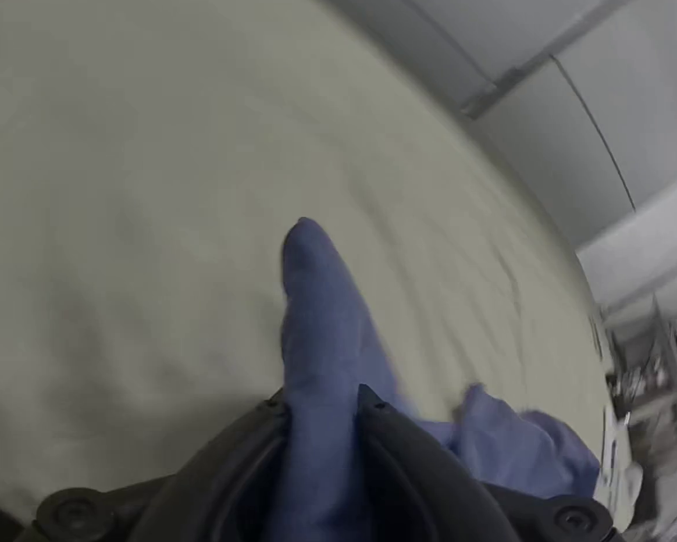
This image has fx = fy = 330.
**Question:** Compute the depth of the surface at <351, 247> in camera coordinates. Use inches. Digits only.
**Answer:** 11.0

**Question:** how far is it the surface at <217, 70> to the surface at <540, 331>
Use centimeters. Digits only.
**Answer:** 57.8

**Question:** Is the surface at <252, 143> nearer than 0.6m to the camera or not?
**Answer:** Yes

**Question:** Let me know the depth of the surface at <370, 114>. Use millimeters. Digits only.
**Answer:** 422

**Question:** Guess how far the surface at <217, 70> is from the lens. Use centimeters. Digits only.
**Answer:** 26.8

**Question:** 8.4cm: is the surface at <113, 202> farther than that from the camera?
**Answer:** Yes

